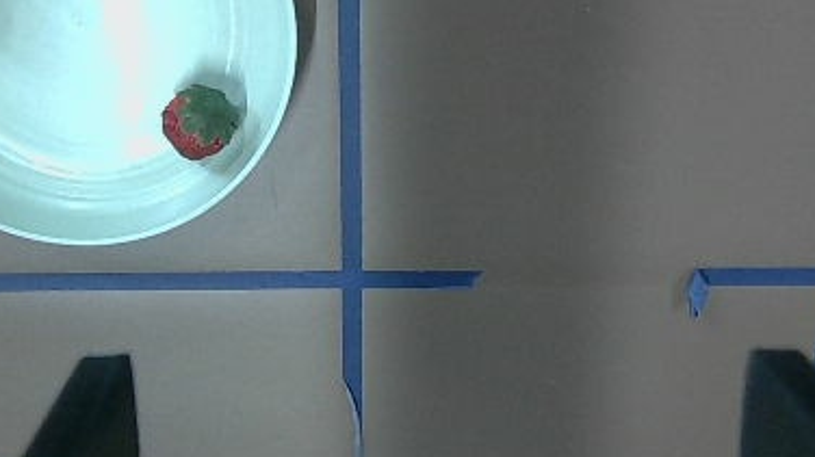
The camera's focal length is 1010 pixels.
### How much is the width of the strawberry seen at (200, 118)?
Approximately 3.1 centimeters.

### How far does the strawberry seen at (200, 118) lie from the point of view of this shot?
Approximately 43.6 centimeters.

